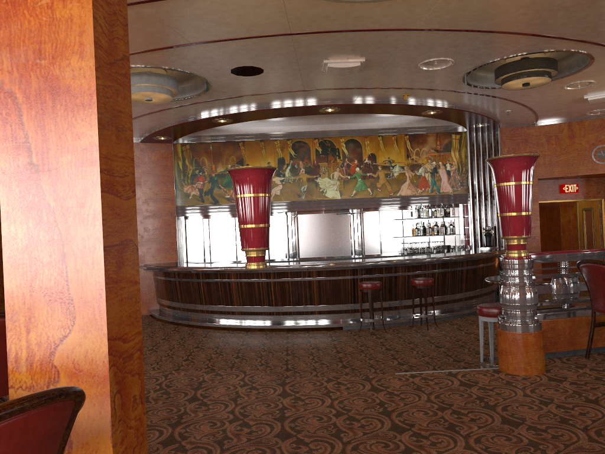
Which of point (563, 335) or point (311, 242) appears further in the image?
point (311, 242)

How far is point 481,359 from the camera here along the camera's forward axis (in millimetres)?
4961

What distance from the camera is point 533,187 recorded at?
11.0m

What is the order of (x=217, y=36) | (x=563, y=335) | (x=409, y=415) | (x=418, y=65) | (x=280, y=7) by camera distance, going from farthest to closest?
(x=418, y=65)
(x=217, y=36)
(x=280, y=7)
(x=563, y=335)
(x=409, y=415)

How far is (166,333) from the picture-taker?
8.51m

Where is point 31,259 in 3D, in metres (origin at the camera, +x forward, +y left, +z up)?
(1.66, 0.86, -0.08)

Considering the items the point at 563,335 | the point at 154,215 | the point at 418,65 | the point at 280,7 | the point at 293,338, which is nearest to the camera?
the point at 563,335

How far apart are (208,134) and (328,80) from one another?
4.50 metres

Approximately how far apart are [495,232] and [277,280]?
17.2 ft

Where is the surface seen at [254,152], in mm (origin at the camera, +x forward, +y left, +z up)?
(11130, 1023, 1742)

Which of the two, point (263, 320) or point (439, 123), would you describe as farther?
point (439, 123)

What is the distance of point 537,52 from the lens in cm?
642

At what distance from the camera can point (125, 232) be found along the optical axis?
70.8 inches

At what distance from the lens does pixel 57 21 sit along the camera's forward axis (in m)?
1.65

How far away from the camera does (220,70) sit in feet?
21.5

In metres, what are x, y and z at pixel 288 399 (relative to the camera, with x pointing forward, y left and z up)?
(3.55, 0.09, -1.12)

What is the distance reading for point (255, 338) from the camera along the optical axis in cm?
777

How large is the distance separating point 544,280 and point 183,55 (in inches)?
178

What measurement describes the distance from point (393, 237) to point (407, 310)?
3.13m

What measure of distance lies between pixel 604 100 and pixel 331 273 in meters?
5.47

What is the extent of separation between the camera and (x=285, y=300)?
8343 millimetres

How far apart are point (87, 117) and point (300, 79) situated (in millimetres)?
5761
